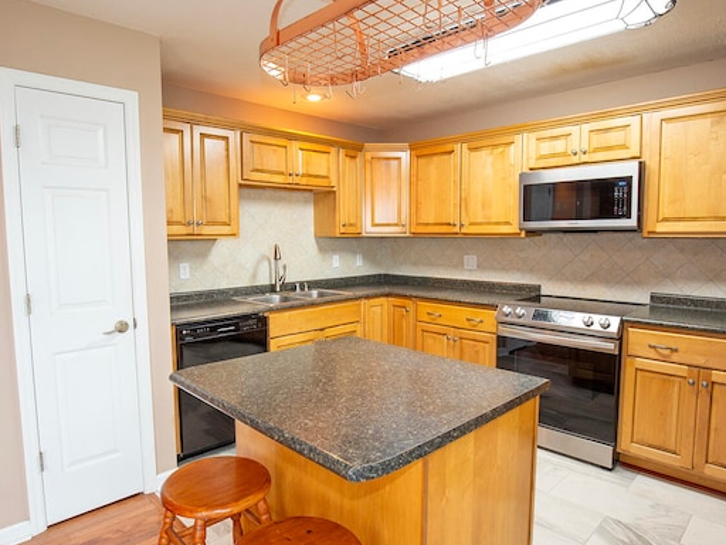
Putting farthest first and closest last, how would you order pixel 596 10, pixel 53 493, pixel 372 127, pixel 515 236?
pixel 372 127 → pixel 515 236 → pixel 53 493 → pixel 596 10

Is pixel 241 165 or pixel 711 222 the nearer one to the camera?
pixel 711 222

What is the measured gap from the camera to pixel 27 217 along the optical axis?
233cm

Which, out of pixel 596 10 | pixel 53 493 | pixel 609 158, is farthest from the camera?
pixel 609 158

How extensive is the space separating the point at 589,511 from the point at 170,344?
2.47m

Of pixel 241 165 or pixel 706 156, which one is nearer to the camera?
pixel 706 156

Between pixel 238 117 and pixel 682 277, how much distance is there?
3.42 m

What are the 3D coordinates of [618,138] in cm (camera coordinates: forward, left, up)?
(297, -162, 84)

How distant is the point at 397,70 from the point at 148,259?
70.6 inches

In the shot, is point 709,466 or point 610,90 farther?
point 610,90

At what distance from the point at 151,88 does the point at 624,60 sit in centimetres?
275

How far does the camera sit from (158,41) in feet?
8.86

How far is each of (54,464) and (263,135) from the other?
242 centimetres

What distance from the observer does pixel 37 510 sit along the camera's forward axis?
240 cm

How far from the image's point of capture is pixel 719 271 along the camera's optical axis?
2857 millimetres

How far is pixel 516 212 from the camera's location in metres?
3.49

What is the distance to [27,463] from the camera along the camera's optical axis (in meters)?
2.37

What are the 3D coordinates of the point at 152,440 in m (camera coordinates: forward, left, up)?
(2.76, 1.17, -0.94)

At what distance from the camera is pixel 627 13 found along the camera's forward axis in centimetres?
208

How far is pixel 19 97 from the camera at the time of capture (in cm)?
230

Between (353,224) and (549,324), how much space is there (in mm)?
1935

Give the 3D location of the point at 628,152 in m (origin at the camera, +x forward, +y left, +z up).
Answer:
(2.93, -1.66, 0.75)

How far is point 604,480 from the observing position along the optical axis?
2.71 meters
